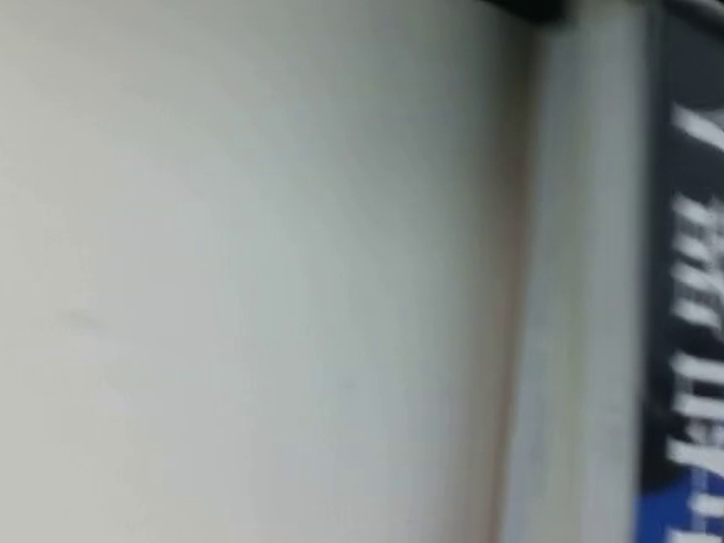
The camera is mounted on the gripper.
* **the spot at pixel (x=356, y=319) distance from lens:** 0.274 m
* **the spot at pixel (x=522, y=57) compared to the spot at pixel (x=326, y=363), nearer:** the spot at pixel (x=326, y=363)
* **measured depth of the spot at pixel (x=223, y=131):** 0.264 m
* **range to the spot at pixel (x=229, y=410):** 0.250 m
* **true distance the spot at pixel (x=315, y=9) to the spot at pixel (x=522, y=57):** 0.073 m
